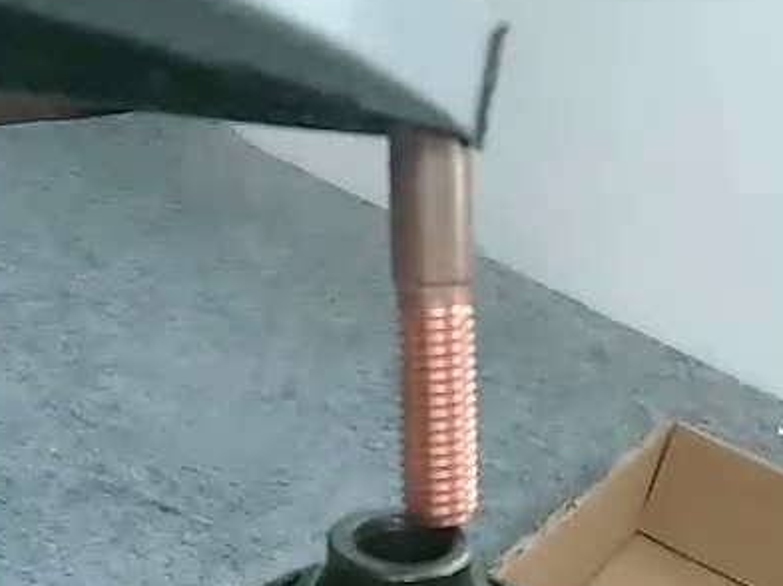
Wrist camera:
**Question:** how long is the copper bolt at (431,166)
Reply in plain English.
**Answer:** Lengthwise, the copper bolt at (431,166) comes in at around 4.9 cm.

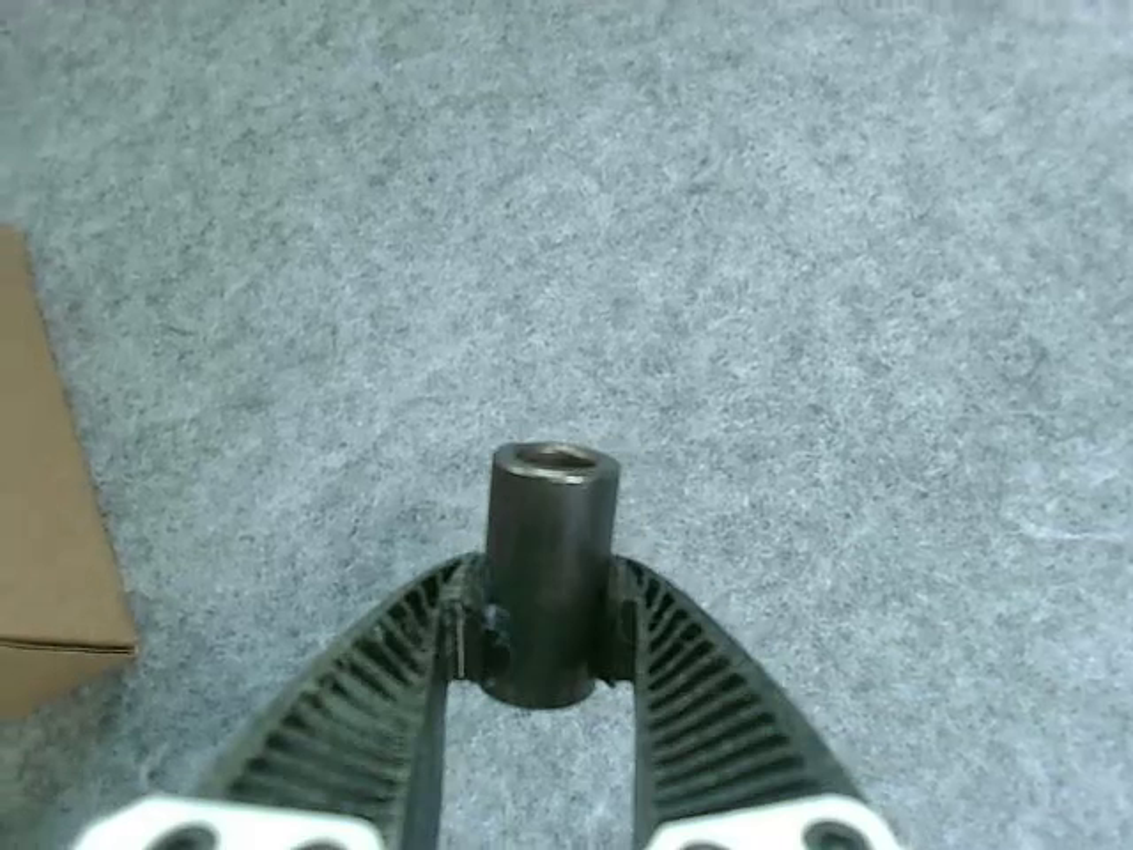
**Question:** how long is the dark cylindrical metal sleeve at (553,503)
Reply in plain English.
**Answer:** Lengthwise, the dark cylindrical metal sleeve at (553,503) comes in at around 4.0 cm.

